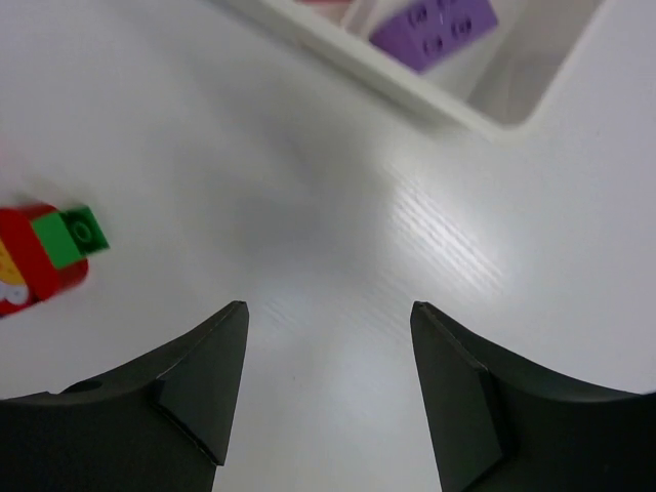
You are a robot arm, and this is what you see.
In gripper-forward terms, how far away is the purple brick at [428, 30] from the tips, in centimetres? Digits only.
13.2
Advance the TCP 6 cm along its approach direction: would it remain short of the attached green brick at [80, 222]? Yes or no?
yes
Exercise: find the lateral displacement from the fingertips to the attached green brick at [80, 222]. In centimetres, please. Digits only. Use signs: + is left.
16.0
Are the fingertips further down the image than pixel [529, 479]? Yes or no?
no
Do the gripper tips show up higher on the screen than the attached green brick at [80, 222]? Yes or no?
no
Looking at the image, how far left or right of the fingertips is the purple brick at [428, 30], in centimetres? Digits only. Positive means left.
-5.1
